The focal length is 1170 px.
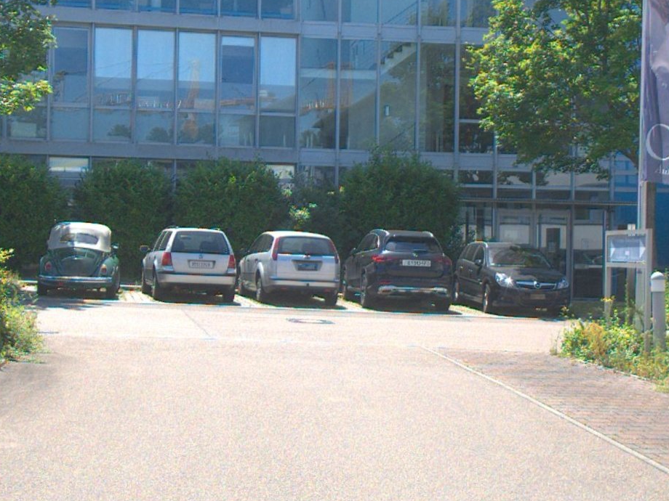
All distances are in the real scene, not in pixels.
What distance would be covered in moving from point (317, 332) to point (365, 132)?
1900 cm

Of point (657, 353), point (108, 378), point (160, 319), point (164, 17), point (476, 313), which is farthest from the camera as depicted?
point (164, 17)

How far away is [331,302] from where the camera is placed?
25.6 metres

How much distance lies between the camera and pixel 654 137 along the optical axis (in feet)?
53.6

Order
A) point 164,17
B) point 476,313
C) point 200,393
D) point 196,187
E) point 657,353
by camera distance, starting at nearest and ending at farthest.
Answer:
point 200,393 → point 657,353 → point 476,313 → point 196,187 → point 164,17

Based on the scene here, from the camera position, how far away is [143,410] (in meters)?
9.90

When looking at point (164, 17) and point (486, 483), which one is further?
point (164, 17)

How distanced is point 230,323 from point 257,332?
62.6 inches

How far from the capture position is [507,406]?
1067cm

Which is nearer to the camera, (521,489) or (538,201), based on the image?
(521,489)

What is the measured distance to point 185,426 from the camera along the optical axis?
30.3ft

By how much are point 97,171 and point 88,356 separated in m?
17.4

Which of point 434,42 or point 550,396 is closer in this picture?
point 550,396

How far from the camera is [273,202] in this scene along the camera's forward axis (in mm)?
30335

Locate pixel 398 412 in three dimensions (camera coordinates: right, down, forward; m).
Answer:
(0.54, 1.33, 10.13)

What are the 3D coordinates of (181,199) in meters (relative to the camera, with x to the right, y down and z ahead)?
(-3.96, -1.26, 30.22)

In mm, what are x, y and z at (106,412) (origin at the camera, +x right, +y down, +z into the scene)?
(-1925, 1301, 9867)

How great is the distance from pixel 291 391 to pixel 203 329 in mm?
6961

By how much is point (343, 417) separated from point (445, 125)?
31.0 m

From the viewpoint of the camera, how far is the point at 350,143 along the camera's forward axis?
36.9m

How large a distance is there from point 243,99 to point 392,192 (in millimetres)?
6325

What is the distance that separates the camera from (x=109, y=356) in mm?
13760

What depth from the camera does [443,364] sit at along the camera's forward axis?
1435cm
